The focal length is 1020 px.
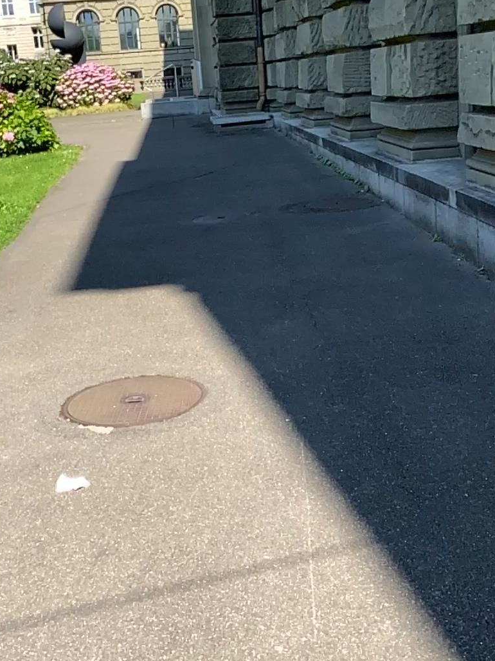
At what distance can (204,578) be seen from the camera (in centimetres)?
309

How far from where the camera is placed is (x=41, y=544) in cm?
340

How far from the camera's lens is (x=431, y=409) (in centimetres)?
422

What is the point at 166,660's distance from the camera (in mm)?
2689

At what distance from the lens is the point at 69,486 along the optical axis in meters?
3.84

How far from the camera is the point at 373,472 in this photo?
3701 mm

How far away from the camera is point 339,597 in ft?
9.54

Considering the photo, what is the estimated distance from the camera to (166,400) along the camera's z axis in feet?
15.4

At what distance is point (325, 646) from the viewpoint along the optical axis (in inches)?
106
